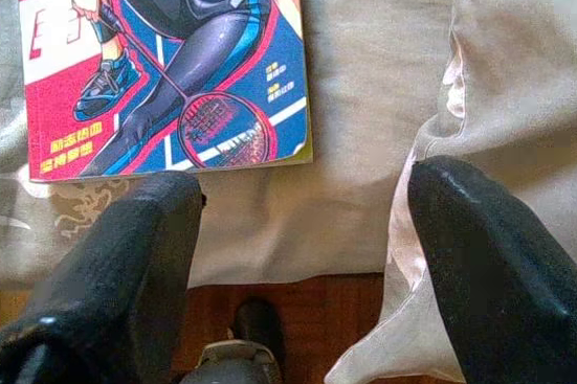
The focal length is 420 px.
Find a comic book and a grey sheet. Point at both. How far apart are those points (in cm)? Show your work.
Comic book: at (165, 63), depth ≈ 22.6 cm
Grey sheet: at (365, 98), depth ≈ 22.7 cm
Offset in the image plane ≈ 10.9 cm
Depth offset = 22.7 - 22.6 = 0.1 cm
Distance = √(offset in the image plane² + depth offset²) = √(10.9² + 0.1²) = 10.9 cm
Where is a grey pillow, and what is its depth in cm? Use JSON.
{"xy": [533, 69], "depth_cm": 14.8}
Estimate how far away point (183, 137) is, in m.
0.225
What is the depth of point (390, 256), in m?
0.235
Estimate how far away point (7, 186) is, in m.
0.239
